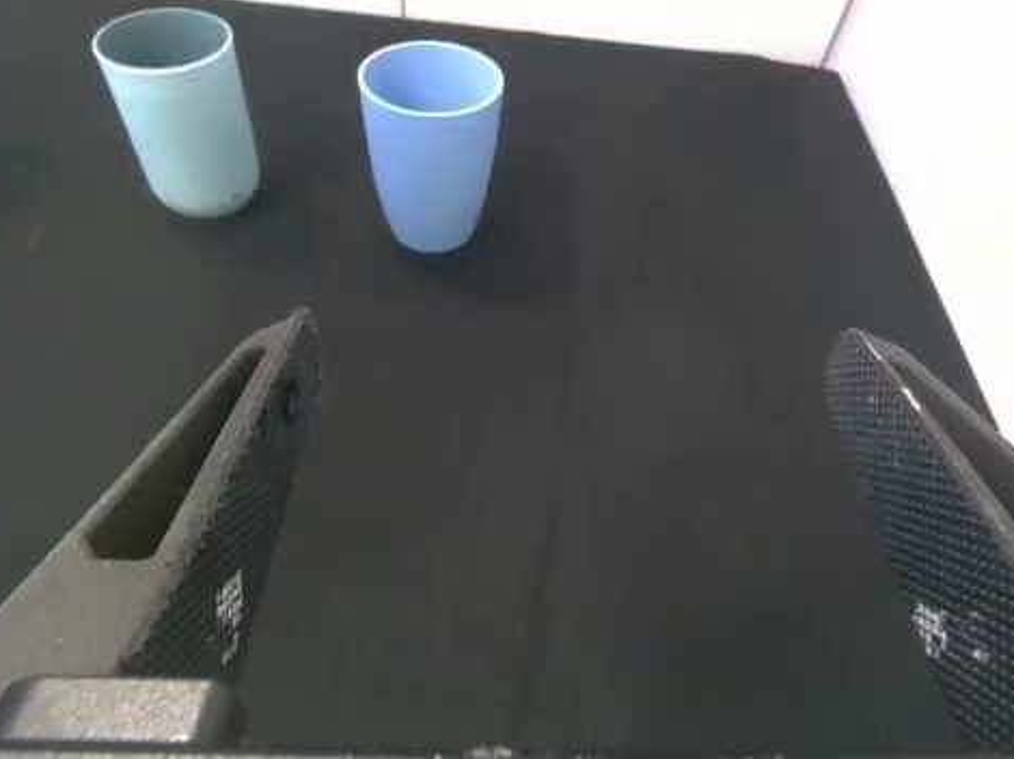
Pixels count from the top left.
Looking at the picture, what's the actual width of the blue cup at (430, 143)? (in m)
0.070

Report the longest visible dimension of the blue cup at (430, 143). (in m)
0.120

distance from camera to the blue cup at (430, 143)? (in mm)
363

